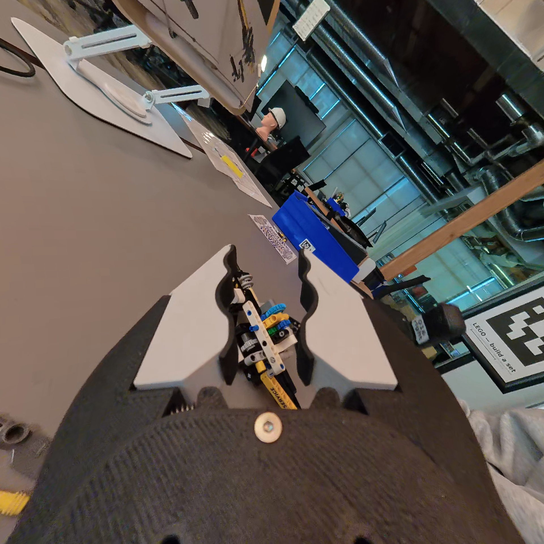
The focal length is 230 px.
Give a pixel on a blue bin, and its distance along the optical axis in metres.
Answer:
(312,238), 0.634 metres

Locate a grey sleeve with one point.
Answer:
(515, 456)

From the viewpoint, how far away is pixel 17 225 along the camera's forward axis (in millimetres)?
148

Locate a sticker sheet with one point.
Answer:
[272,238]

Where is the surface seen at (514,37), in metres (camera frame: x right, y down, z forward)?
(1.894, -1.827, 1.781)

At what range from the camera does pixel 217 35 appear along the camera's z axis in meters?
0.279

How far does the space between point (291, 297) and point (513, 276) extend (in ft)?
19.614

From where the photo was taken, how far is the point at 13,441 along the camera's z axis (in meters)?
0.092

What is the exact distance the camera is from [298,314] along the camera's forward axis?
15.52 inches

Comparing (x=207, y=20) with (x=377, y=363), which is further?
(x=207, y=20)

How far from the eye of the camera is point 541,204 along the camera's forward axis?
9.450ft

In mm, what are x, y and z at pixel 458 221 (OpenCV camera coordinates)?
(2060, -558, 2520)

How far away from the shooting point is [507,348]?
0.698 metres

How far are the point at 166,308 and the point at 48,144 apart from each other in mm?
242

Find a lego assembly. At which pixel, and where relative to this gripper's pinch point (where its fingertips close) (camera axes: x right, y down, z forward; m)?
(265, 332), offset (-0.006, 0.071, 0.059)

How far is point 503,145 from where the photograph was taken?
3.206 metres

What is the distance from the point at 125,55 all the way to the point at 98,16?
62.7 centimetres

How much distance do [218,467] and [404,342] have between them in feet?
0.209

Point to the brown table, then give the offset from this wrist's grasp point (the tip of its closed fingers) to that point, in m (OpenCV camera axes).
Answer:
[102, 235], offset (-0.143, -0.016, 0.041)

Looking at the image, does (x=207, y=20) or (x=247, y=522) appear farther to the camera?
(x=207, y=20)

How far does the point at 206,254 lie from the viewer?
294 millimetres

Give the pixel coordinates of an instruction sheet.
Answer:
(232,168)
